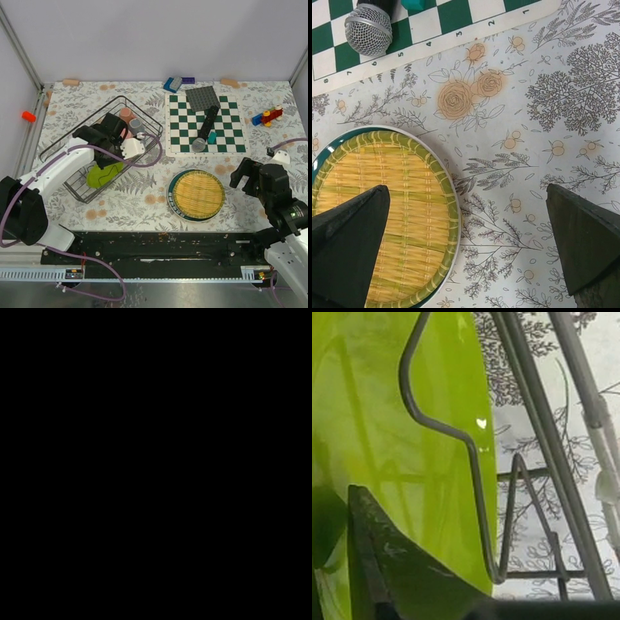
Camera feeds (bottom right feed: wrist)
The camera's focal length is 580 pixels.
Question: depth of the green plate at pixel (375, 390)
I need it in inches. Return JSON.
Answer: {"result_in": 6.4}

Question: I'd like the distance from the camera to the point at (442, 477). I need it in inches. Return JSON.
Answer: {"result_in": 8.0}

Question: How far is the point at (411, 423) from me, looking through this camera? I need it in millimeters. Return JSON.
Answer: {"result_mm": 184}

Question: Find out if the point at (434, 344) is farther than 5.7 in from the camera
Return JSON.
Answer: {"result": true}

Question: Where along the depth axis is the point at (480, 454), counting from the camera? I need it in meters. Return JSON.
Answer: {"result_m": 0.221}

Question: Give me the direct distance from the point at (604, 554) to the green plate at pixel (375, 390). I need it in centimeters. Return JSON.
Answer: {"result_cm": 17.9}

